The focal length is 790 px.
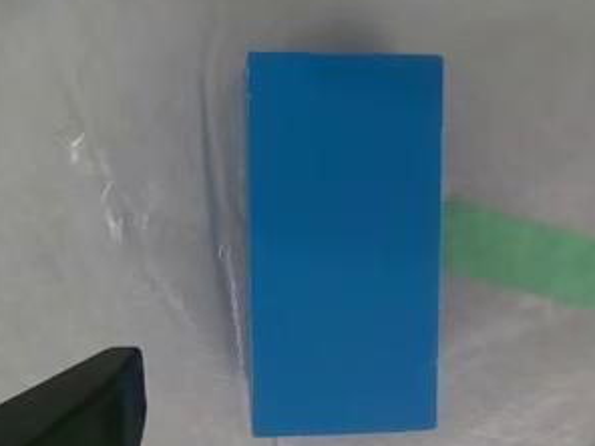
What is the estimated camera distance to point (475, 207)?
0.639ft

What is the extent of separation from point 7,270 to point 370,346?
8.9 centimetres

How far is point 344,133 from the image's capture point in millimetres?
157

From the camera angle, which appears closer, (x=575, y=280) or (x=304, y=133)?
(x=304, y=133)

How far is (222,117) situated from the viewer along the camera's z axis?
0.620 feet

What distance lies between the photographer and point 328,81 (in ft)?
0.513

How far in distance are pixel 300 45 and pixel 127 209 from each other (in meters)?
0.057

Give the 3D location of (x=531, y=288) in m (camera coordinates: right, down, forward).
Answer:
(0.059, 0.017, 0.197)

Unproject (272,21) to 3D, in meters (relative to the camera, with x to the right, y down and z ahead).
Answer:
(-0.006, -0.047, 0.188)

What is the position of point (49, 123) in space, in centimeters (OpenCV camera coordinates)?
(-5.8, -2.3, 18.7)

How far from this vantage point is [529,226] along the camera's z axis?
0.643ft

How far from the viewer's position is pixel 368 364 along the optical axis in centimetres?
16.2

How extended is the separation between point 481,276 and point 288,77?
0.247ft

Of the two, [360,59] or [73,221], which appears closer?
[360,59]

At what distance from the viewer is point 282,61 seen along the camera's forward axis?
0.509 feet

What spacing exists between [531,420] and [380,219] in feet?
0.258

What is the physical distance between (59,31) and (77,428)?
126mm

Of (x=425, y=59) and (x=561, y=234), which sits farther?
(x=561, y=234)

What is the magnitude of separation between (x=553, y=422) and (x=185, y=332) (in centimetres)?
9.7

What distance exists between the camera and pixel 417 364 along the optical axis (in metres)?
0.163

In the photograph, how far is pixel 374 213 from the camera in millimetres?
159
